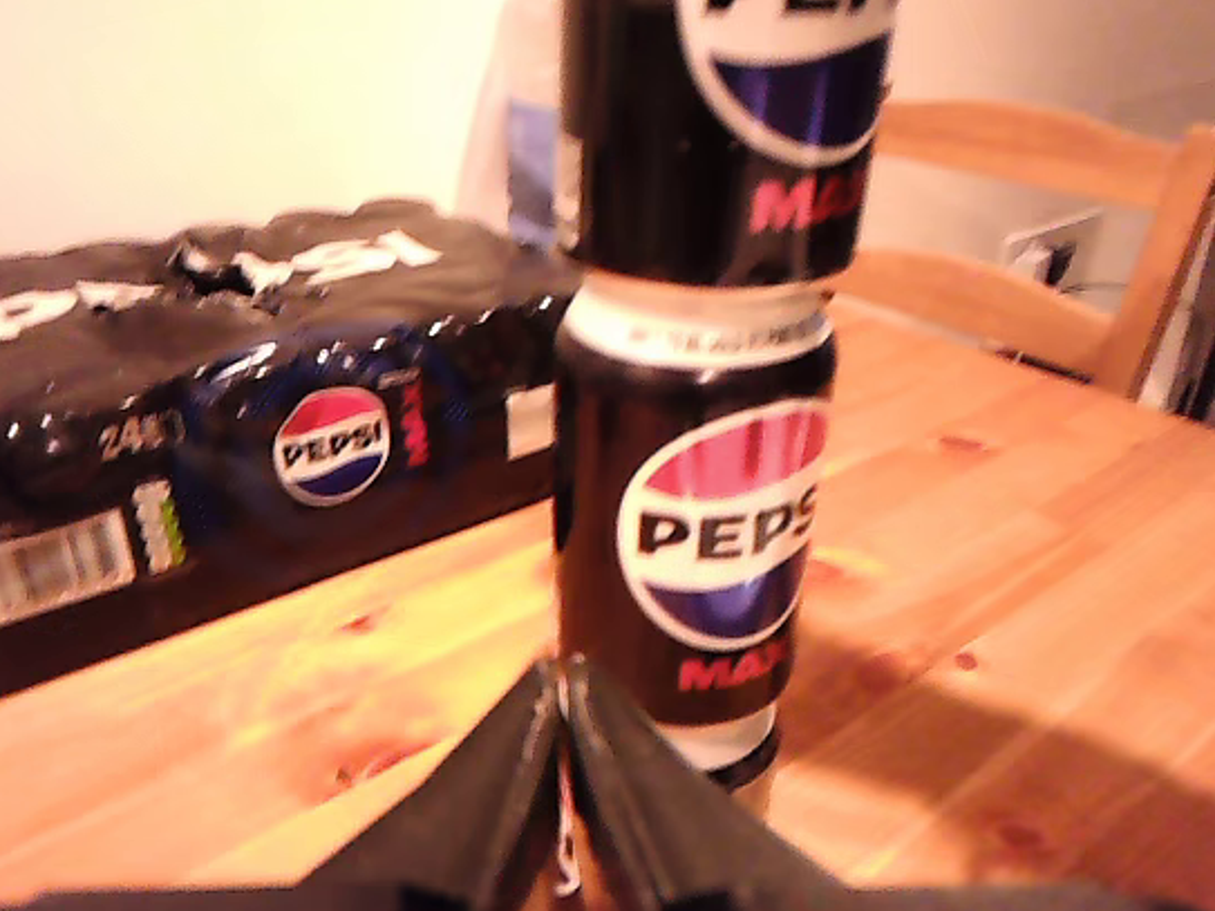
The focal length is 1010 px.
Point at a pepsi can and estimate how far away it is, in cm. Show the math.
Pixel: (723, 41)
Edges: (562, 96), (878, 106)
Span in pixels = sqrt((878 - 562)^2 + (106 - 96)^2) = 316 px
Physical span ≈ 6.0 cm
Distance from the camera = focal length * physical span / span in pixels = 1010 * 6.0 / 316 = 19.2 cm
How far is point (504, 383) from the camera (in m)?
0.537
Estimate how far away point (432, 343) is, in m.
0.506
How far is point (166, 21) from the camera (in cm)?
63.9
